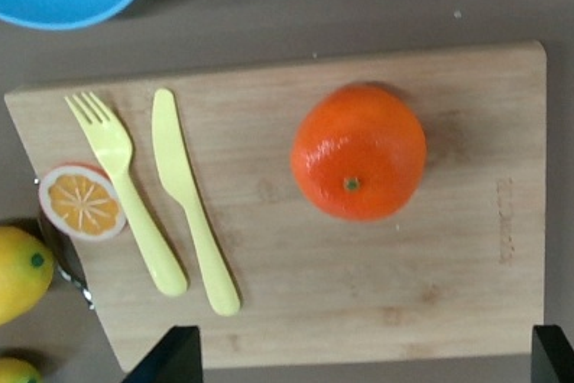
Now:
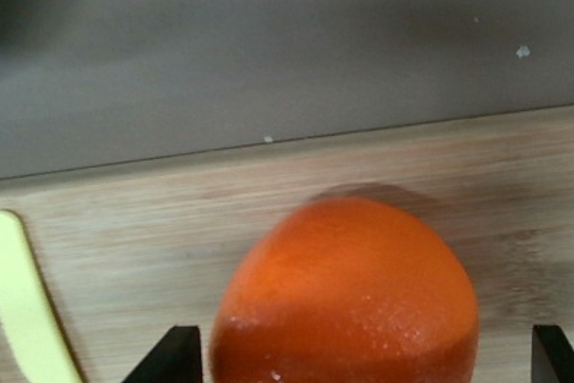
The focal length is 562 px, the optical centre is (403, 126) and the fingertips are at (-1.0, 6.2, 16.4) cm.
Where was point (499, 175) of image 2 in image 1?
[441, 79]
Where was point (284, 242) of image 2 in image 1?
[332, 101]
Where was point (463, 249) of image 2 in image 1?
[422, 119]
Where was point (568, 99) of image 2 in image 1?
[480, 40]
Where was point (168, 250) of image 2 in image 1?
[256, 115]
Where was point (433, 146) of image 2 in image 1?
[406, 62]
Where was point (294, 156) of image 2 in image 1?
[331, 64]
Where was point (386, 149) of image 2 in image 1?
[382, 62]
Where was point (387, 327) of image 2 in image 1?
[383, 143]
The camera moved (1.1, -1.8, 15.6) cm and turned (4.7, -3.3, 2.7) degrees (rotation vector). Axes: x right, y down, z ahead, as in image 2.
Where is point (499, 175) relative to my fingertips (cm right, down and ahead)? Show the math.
In image 1: (441, 79)
Lens distortion: small
With the camera's turn undone = (441, 79) rotated by (-4.7, 3.3, -2.7) degrees = (472, 123)
Parallax in y = 123 - 175 = -52 px
Pixels from centre = 123 - 126 = -3 px
Depth = (focal length * move down - pixels from centre * move ahead) / parallax = (562 * (-1.8) - (-3) * 15.6) / (-52) = (-1011.6 - (-46.8)) / (-52) = -964.8 / (-52) = 18.6 cm
Right of the camera = (x - centre x) * depth / focal length = (499 - 403) * 18.6 / 562 = 3.2 cm
Down from the camera = (y - centre y) * depth / focal length = (175 - 126) * 18.6 / 562 = 1.6 cm
From the fingertips = (right, down, depth) - fingertips = (3.2, 1.6, 18.6) - (-1.0, 6.2, 16.4) = (4.2, -4.6, 2.2) cm
Is that point where the fingertips would close? no
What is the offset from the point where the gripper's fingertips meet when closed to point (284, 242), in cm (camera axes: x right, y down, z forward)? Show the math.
In image 1: (332, 101)
Lens distortion: small
With the camera's turn undone = (332, 101) rotated by (-4.7, 3.3, -2.7) degrees = (365, 150)
Parallax in y = 150 - 242 = -92 px
Pixels from centre = 150 - 126 = 24 px
Depth = (focal length * move down - pixels from centre * move ahead) / parallax = (562 * (-1.8) - 24 * 15.6) / (-92) = (-1011.6 - 374.4) / (-92) = -1386 / (-92) = 15.1 cm
Right of the camera = (x - centre x) * depth / focal length = (284 - 403) * 15.1 / 562 = -3.2 cm
Down from the camera = (y - centre y) * depth / focal length = (242 - 126) * 15.1 / 562 = 3.1 cm
From the fingertips = (right, down, depth) - fingertips = (-3.2, 3.1, 15.1) - (-1.0, 6.2, 16.4) = (-2.2, -3.1, -1.3) cm
Is that point where the fingertips would close? no
